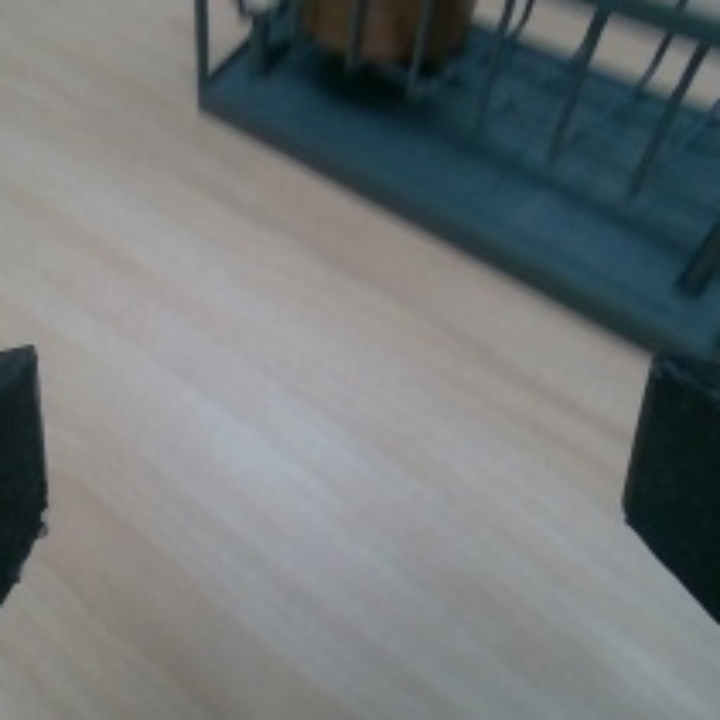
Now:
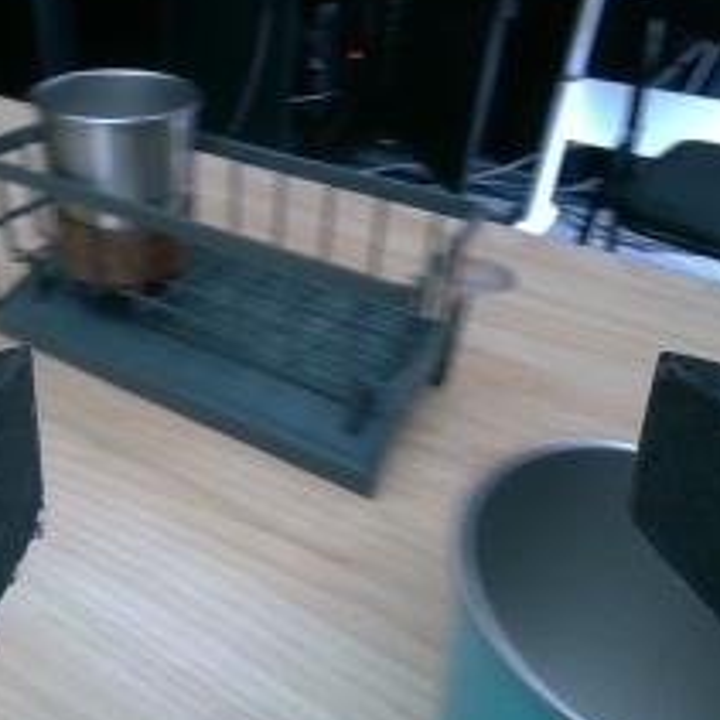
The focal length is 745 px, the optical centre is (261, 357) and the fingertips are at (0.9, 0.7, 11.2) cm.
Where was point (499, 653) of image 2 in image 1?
out of view
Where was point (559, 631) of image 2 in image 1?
out of view
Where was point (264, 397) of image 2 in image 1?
[563, 230]
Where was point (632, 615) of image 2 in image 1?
out of view
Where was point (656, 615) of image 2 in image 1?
out of view
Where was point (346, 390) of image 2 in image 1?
[682, 234]
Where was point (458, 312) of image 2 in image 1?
out of view
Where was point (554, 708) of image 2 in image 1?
out of view
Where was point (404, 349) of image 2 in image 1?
out of view
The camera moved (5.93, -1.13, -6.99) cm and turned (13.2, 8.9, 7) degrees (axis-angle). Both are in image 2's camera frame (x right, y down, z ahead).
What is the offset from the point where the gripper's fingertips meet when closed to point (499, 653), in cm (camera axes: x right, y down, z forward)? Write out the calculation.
In image 1: out of view, so can't triangulate
Depth ~ 13.9 cm
Right of the camera = (x - centre x) * depth / focal length = (499 - 261) * 13.9 / 745 = 4.4 cm
Down from the camera = (y - centre y) * depth / focal length = (653 - 357) * 13.9 / 745 = 5.5 cm
From the fingertips = (right, down, depth) - fingertips = (4.4, 5.5, 13.9) - (0.9, 0.7, 11.2) = (3.5, 4.8, 2.7) cm
Is that point where the fingertips would close? no
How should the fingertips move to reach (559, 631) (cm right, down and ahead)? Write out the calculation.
In image 1: out of view, so can't triangulate
Depth ~ 20.4 cm
Right of the camera = (x - centre x) * depth / focal length = (559 - 261) * 20.4 / 745 = 8.2 cm
Down from the camera = (y - centre y) * depth / focal length = (631 - 357) * 20.4 / 745 = 7.5 cm
From the fingertips = (right, down, depth) - fingertips = (8.2, 7.5, 20.4) - (0.9, 0.7, 11.2) = (7.3, 6.8, 9.2) cm
Is that point where the fingertips would close? no
